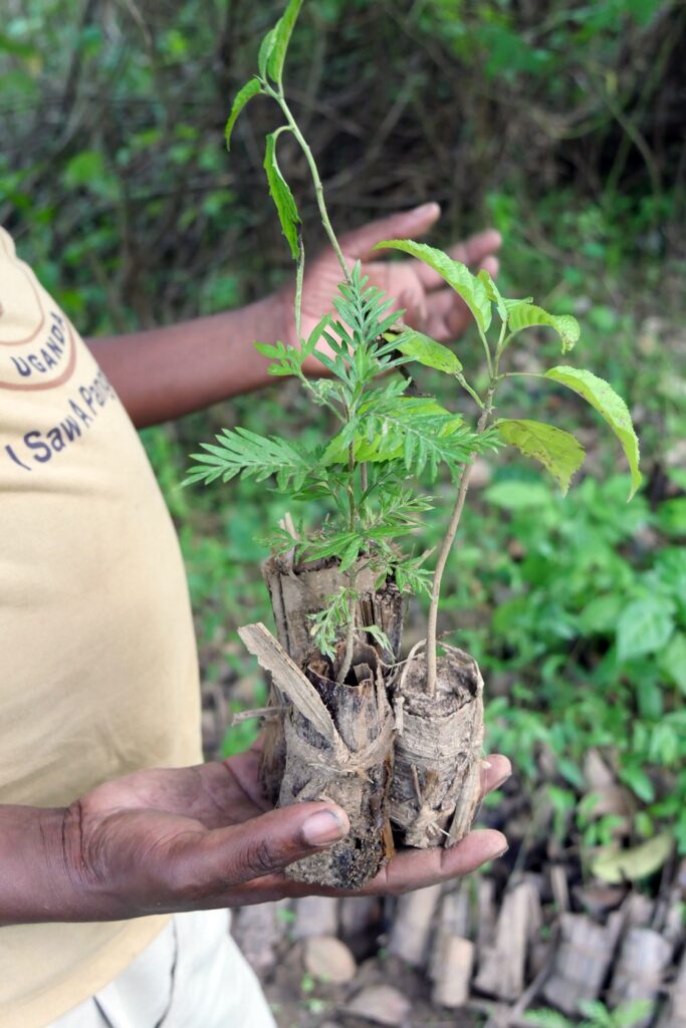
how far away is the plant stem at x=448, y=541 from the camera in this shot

Roughly 48.2 cm.

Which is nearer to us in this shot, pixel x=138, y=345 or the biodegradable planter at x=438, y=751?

The biodegradable planter at x=438, y=751.

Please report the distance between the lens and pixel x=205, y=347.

Roughly 74.6 cm.

